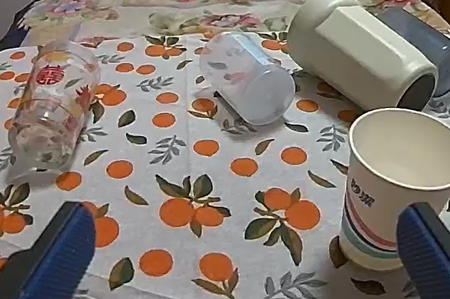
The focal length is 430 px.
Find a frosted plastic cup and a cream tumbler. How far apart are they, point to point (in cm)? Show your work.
Frosted plastic cup: at (245, 79), depth ≈ 35.3 cm
Cream tumbler: at (363, 51), depth ≈ 36.2 cm
Difference across the image ≈ 10.6 cm
Depth difference = 36.2 - 35.3 = 0.9 cm
Distance = √(difference across the image² + depth difference²) = √(10.6² + 0.9²) = 10.6 cm
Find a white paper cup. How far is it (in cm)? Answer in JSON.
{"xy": [401, 186], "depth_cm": 19.2}
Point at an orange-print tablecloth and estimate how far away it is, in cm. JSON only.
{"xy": [183, 290], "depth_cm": 22.8}
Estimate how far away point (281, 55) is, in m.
0.487
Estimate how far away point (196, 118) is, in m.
0.377
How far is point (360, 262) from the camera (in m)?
0.241
